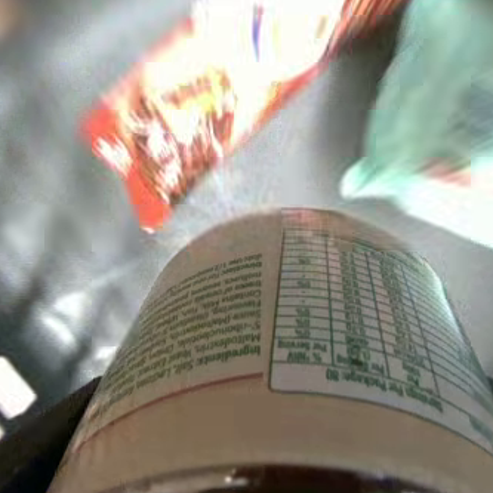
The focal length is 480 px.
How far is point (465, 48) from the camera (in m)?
0.165
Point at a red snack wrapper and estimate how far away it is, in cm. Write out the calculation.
Location: (276, 17)
Edges: (199, 0), (288, 97)
Apparent span = √((288 - 199)² + (97 - 0)²) = 132 px
Physical span ≈ 4.6 cm
Depth = focal length × physical span / apparent span = 480 × 4.6 / 132 = 16.7 cm
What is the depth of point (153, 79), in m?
0.174
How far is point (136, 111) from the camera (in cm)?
17.8
